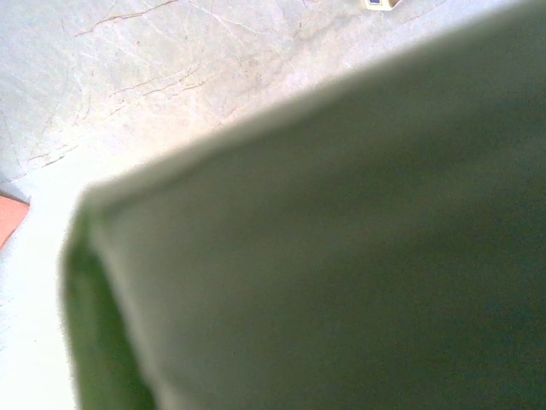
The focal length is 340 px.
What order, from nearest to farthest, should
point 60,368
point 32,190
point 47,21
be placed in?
1. point 47,21
2. point 32,190
3. point 60,368

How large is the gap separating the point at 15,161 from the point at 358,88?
0.191m

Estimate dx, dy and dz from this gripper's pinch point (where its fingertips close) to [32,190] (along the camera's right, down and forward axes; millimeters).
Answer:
(-107, -42, 57)

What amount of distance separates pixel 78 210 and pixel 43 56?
0.071 metres

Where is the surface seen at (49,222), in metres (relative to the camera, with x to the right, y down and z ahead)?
(-0.106, 0.008, 0.161)

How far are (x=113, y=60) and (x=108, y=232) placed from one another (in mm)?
84

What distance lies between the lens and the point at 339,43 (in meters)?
0.194

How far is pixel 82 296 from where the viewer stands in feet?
0.601

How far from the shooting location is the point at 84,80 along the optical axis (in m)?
0.139

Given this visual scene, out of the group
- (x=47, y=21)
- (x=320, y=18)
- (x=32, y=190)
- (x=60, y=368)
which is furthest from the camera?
(x=60, y=368)

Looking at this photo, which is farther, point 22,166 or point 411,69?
point 411,69

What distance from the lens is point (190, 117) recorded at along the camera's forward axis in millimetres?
171

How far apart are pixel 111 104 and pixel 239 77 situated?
0.064 meters

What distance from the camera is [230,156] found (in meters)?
0.190

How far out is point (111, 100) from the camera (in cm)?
14.8

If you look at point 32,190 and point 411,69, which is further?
point 411,69

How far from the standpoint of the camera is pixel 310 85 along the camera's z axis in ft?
0.650

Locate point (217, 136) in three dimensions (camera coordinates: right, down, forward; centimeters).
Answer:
(-2.8, -3.8, 18.4)

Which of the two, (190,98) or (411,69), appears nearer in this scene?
(190,98)

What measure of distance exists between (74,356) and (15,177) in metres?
0.124

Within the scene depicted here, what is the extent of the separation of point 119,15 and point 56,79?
1.43 inches

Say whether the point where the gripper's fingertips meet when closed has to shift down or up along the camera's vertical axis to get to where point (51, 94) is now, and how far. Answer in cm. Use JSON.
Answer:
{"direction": "up", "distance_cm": 8.1}

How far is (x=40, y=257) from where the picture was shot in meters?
0.167

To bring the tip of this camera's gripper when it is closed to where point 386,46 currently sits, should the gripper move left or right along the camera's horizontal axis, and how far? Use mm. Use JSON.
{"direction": "right", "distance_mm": 75}

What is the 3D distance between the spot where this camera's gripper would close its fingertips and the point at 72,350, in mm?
174

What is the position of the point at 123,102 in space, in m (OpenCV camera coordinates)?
(-0.066, -0.047, 0.151)

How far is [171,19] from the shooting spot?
14.5 centimetres
